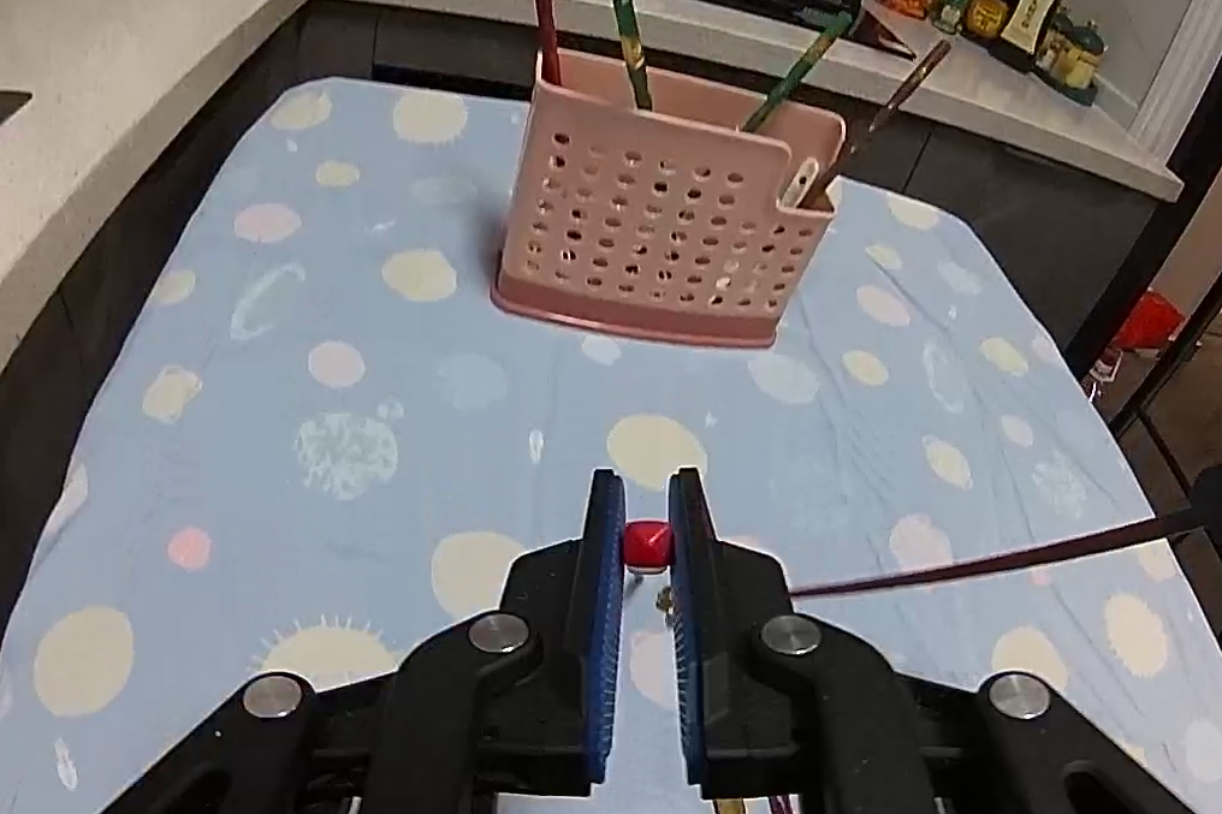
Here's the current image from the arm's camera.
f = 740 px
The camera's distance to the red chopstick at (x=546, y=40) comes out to 387 mm.
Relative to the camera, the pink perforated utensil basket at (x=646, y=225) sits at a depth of 411 mm.
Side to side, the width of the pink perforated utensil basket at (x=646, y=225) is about 180 mm.
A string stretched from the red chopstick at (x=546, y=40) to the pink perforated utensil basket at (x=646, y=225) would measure 117 mm.
